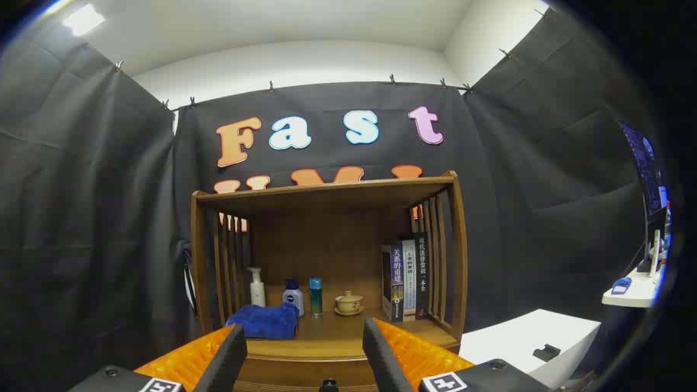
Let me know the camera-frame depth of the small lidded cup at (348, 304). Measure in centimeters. Its depth is about 72.3 centimeters.
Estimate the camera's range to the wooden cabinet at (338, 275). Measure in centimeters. 81.7 centimeters, roughly.
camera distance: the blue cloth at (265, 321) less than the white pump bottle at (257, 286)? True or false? true
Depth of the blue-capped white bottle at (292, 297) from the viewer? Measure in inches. 28.7 inches, roughly.
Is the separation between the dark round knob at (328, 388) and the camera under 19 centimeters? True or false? false
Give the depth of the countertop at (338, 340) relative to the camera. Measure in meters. Estimated at 0.531 meters.
